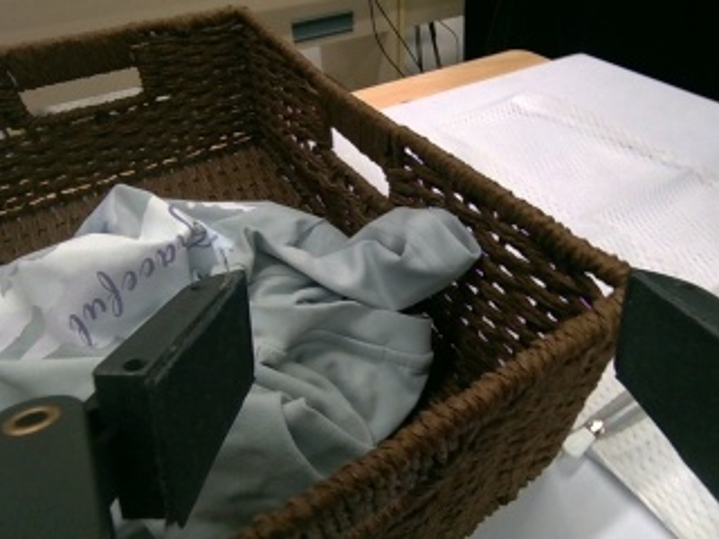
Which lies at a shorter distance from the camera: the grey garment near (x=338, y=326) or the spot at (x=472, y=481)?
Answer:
spot at (x=472, y=481)
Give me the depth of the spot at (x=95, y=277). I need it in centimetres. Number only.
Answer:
19
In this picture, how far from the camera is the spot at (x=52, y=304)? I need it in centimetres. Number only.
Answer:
19
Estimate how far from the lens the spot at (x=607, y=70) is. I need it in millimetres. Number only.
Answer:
581
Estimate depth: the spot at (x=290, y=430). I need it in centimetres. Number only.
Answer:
15
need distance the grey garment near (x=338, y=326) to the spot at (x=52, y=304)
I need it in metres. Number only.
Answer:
0.12
